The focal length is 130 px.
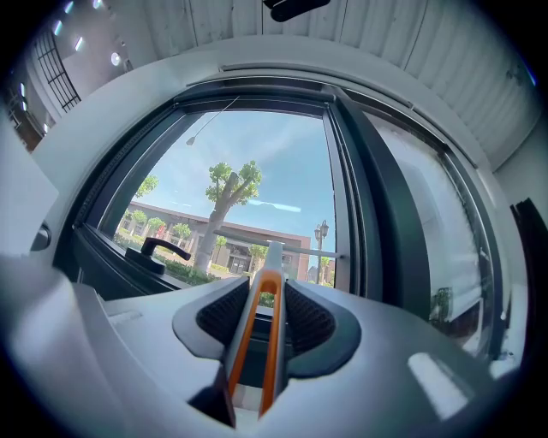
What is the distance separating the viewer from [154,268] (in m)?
0.186

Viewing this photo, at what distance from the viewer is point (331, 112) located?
38.7cm

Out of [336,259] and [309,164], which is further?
[309,164]

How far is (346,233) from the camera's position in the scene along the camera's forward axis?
0.707 feet

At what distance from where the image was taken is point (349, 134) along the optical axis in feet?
0.971

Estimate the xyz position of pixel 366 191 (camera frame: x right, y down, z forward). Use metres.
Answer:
(0.178, -0.046, 0.204)

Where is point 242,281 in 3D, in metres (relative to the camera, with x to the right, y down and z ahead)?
(-0.020, 0.049, 0.090)

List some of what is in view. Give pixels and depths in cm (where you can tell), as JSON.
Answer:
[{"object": "blade", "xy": [276, 245]}, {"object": "glass", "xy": [256, 180]}, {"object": "orange handle", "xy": [261, 329], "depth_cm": 13.4}]

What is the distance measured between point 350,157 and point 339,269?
237mm

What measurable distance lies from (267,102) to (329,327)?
0.686 metres

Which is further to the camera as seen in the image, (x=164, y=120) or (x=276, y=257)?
(x=164, y=120)

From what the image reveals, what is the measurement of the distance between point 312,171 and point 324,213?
131 millimetres

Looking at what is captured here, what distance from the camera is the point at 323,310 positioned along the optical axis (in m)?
0.059

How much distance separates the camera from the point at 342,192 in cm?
25.7

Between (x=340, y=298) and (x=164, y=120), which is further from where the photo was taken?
(x=164, y=120)

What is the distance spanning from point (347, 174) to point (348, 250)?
169mm

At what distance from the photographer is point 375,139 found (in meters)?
0.254

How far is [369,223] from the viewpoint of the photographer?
177 mm
